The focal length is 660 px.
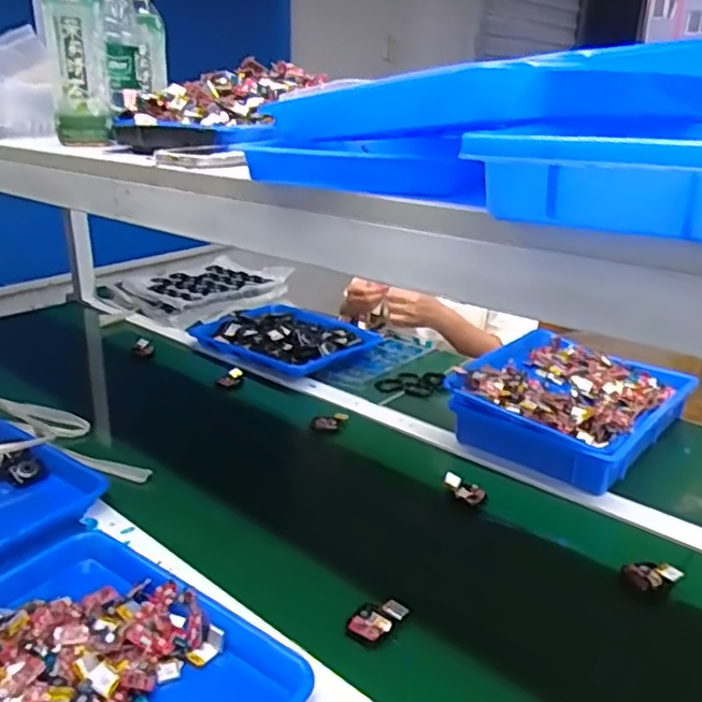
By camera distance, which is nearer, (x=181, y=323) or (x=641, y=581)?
(x=641, y=581)

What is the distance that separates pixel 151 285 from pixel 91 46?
783 mm

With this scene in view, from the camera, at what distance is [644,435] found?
0.886 metres

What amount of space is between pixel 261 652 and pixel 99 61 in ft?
2.013

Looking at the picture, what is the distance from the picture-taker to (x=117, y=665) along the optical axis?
0.550 meters

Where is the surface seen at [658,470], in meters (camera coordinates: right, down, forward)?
(0.403, 0.156, 0.867)

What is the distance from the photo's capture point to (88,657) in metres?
0.558

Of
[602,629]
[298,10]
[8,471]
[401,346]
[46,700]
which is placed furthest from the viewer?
[298,10]

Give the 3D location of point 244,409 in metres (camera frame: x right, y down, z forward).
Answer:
(-0.168, 0.092, 1.045)

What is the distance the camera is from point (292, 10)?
2.234 meters

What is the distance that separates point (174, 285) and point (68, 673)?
1.003 m

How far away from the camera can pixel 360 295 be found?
1301mm

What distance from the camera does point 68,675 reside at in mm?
548

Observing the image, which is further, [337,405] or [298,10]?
[298,10]

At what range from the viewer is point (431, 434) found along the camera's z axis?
972 mm

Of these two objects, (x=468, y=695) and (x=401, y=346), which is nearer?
(x=468, y=695)

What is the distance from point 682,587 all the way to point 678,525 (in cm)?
10.9

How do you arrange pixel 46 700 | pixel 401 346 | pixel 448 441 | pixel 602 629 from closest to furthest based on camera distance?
pixel 46 700 → pixel 602 629 → pixel 448 441 → pixel 401 346

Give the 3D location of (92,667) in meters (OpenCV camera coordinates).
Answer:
(-0.214, 0.262, 0.555)

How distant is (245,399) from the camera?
1.074 m

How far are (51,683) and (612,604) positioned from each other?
1.664 ft

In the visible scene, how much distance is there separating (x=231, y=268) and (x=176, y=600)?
1.072m

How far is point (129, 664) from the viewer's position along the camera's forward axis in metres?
0.557
